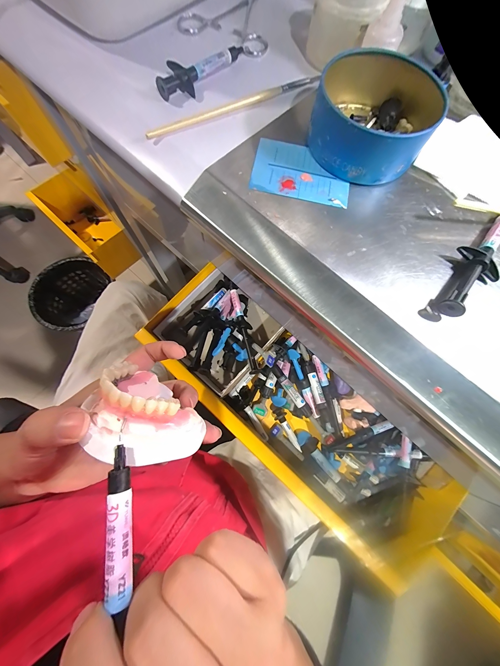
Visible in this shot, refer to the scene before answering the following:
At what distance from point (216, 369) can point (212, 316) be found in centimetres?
8.1

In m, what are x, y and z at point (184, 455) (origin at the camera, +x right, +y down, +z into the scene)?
(-0.042, 0.078, 0.148)

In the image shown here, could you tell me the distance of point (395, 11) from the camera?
0.182 m

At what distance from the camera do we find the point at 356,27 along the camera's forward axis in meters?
0.206

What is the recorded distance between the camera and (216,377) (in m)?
0.332

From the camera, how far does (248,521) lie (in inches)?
11.72

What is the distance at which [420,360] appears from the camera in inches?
6.37

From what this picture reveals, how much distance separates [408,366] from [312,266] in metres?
0.099

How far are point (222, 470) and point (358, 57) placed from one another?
0.457m

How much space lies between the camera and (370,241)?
0.181 metres

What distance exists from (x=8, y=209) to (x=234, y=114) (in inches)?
53.73

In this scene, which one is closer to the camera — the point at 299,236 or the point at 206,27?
the point at 299,236

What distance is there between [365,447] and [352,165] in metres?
0.313

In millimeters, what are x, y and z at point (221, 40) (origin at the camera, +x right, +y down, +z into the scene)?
(-30, -311, 247)

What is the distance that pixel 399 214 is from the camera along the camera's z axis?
0.190 metres

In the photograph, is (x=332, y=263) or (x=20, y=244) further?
(x=20, y=244)

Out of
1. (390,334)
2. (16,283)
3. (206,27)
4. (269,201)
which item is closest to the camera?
(390,334)

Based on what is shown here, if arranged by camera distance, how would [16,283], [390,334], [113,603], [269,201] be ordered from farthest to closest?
[16,283] → [269,201] → [390,334] → [113,603]

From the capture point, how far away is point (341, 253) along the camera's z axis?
0.584 ft

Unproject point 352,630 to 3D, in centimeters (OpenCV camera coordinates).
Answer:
(12.0, 34.8, 27.1)

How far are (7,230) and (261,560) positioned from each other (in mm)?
1505

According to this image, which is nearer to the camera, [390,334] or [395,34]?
[390,334]

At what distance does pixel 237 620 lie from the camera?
3.61 inches
